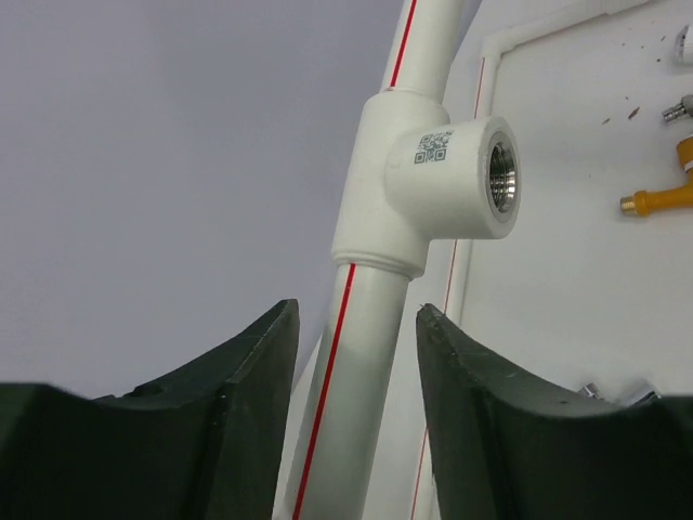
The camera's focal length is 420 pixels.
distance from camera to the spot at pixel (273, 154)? 58 centimetres
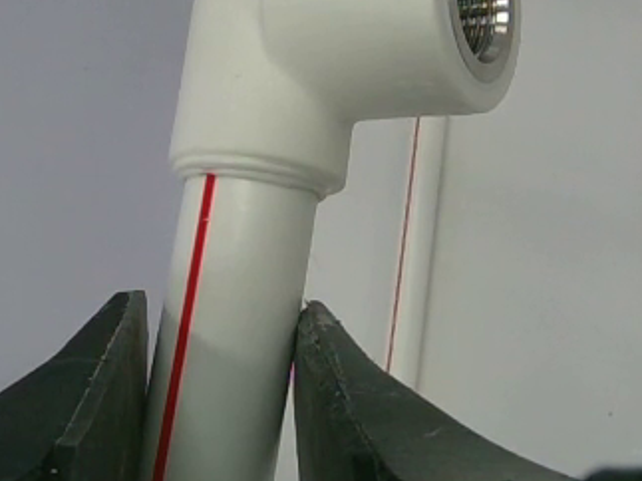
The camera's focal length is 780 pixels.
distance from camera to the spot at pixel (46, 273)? 59 centimetres
